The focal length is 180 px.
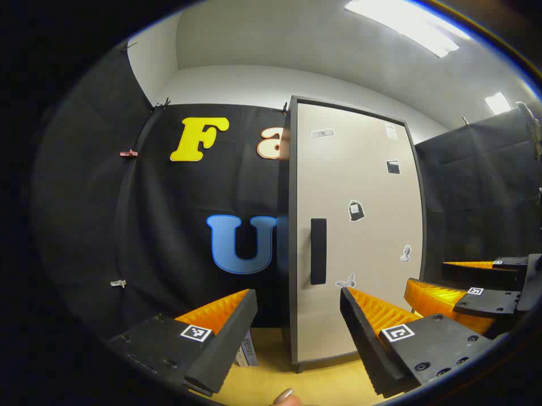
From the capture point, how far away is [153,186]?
784mm

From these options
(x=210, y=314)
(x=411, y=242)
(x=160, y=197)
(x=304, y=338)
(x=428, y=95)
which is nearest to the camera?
(x=210, y=314)

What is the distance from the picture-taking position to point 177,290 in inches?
28.02

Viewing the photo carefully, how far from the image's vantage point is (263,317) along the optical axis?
728 millimetres

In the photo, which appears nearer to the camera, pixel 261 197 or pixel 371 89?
pixel 261 197

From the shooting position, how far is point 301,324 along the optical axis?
324 millimetres

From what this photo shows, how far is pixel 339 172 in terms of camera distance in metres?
0.396

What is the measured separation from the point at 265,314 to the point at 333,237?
67.3 centimetres

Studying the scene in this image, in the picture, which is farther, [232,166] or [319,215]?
[232,166]

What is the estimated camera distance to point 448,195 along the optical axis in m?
0.790

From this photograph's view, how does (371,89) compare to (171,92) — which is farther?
(371,89)

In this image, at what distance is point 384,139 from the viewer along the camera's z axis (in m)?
0.423

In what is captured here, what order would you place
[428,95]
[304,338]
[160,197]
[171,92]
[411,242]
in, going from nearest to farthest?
1. [304,338]
2. [411,242]
3. [160,197]
4. [171,92]
5. [428,95]

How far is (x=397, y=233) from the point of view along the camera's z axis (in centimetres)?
37.4

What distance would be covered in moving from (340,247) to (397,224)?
179mm

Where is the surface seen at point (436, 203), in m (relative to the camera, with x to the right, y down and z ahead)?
(1.168, -0.003, 0.890)

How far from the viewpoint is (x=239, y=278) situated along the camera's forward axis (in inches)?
29.96

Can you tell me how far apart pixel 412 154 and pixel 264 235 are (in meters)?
0.705

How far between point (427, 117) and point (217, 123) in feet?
8.388

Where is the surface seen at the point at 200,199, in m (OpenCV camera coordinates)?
(-0.336, -0.020, 0.815)

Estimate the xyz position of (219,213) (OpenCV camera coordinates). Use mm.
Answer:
(-241, 54, 812)

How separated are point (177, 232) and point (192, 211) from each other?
0.456ft

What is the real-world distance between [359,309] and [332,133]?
0.445 m
